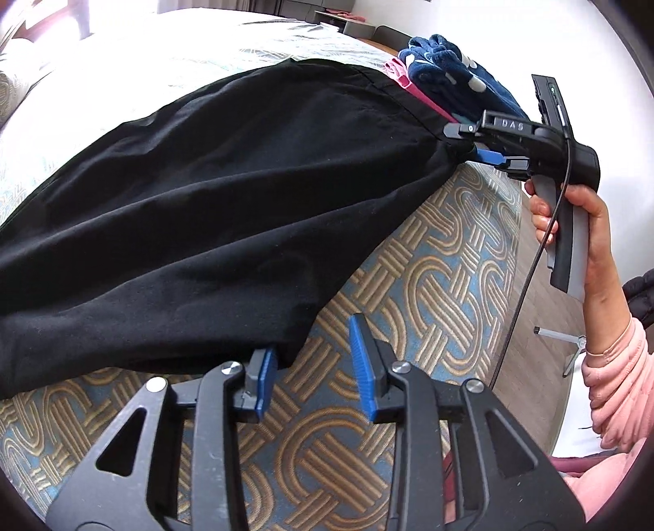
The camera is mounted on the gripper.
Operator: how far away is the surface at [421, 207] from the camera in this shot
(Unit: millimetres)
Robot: Roughly 208 mm.
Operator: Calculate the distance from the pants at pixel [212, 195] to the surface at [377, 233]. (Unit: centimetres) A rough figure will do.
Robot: Roughly 11 cm.
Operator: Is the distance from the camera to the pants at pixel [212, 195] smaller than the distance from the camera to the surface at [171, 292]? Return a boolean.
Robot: False
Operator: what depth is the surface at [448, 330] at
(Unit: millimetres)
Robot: Roughly 157 mm.
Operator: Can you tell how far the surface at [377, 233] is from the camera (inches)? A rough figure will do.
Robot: Roughly 7 in.
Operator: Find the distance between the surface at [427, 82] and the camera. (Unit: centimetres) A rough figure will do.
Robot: Roughly 30 cm.
